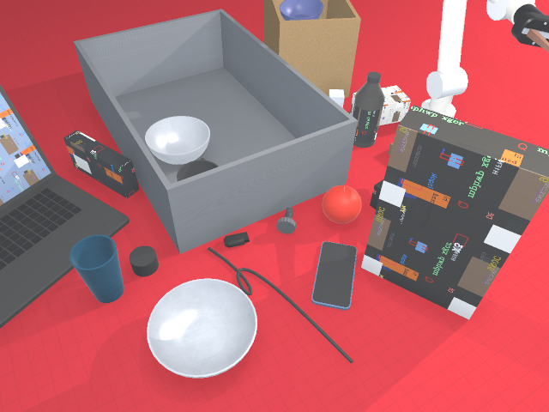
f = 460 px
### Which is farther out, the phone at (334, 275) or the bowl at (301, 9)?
In terms of distance to the camera, between the phone at (334, 275) and the bowl at (301, 9) the larger belongs to the bowl.

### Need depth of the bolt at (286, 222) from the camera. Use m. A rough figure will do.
From where the picture was taken, the bolt at (286, 222) is about 0.9 m away.

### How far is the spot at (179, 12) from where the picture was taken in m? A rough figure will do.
Looking through the camera, the spot at (179, 12) is about 1.6 m away.

